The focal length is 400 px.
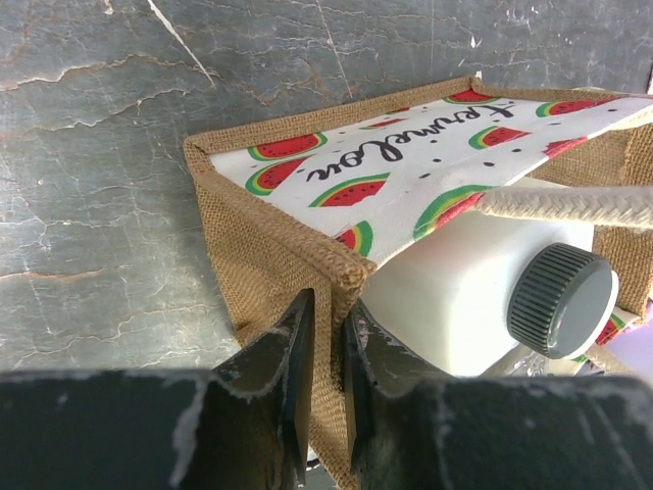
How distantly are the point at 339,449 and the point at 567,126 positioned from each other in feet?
0.51

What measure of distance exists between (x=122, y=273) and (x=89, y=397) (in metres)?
0.21

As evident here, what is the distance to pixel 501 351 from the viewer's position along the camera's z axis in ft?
0.44

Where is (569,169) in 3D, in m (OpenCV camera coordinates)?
(0.148, -0.046, 0.247)

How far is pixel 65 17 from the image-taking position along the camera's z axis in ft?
0.56

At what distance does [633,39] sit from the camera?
414 mm

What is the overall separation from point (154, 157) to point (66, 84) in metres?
0.05

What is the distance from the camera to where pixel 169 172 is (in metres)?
0.21

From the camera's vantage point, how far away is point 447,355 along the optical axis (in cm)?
12.7

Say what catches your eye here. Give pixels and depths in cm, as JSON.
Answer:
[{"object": "cream loop handle", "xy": [571, 204], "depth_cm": 10.2}, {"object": "white bottle", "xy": [459, 296], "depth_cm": 11.7}]

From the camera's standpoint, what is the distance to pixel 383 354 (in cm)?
8.5

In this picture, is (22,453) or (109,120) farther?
(109,120)

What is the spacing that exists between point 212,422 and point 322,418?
0.395 ft

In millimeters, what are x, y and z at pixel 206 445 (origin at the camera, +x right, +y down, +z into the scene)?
(-11, 17, 33)

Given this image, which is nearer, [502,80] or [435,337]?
[435,337]

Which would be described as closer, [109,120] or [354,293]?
[354,293]

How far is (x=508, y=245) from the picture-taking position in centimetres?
12.1

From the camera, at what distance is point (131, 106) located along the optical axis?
0.634 ft
